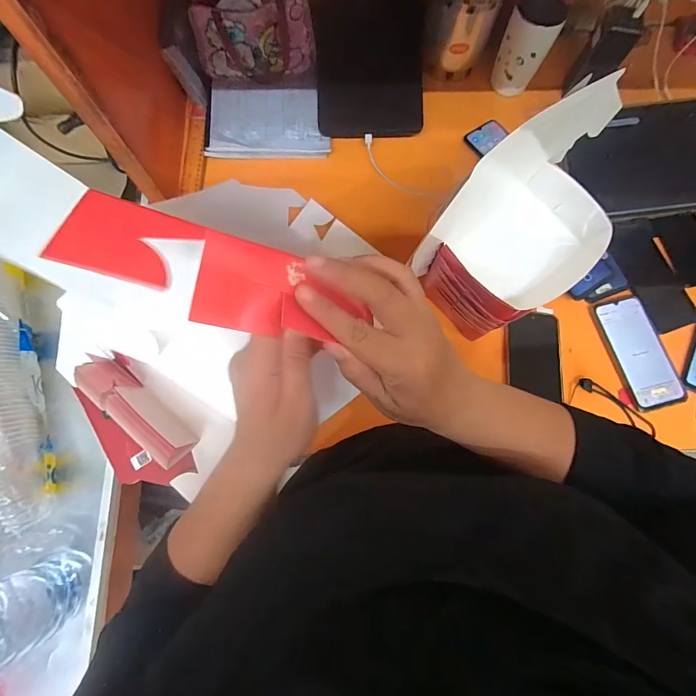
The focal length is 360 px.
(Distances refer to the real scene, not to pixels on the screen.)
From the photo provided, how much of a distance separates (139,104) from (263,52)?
212 millimetres

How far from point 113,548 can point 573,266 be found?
2.296 feet

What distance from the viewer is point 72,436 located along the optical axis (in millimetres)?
533

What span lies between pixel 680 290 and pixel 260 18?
77.3 cm

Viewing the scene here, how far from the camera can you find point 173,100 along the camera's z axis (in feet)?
1.930

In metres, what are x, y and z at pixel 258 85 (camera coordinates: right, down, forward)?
(-0.155, -0.457, 0.620)

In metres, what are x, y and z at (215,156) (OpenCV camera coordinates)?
(-0.224, -0.324, 0.606)

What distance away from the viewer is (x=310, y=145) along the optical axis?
617 mm

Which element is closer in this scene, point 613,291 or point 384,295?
point 384,295

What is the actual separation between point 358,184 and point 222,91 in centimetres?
28.5

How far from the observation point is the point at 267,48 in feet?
1.889

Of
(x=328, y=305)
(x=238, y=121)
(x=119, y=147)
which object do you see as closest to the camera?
(x=328, y=305)

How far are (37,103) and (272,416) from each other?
0.583 m

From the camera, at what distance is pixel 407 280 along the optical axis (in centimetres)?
23.8

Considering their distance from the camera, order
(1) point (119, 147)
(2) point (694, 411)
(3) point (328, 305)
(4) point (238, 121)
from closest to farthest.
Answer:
(3) point (328, 305) < (1) point (119, 147) < (2) point (694, 411) < (4) point (238, 121)

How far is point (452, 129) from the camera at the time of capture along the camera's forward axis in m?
0.604

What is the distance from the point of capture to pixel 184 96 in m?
0.599

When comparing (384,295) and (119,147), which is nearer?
(384,295)

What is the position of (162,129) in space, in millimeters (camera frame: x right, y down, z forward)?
(-303, -358, 585)

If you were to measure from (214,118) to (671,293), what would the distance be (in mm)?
806

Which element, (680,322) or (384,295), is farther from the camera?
(680,322)

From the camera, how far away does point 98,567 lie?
0.479 metres

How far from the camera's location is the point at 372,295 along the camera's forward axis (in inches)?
8.55
